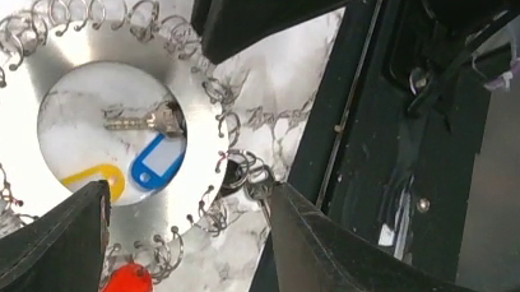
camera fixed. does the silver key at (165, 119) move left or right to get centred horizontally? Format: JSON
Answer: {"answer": "right"}
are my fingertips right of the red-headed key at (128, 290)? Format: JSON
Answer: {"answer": true}
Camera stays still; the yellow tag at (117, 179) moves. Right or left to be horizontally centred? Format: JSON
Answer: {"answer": "right"}
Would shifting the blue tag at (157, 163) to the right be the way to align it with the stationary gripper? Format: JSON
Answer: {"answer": true}
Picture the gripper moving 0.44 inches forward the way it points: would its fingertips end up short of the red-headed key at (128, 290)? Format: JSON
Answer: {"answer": true}
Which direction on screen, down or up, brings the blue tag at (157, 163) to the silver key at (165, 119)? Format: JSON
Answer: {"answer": "up"}
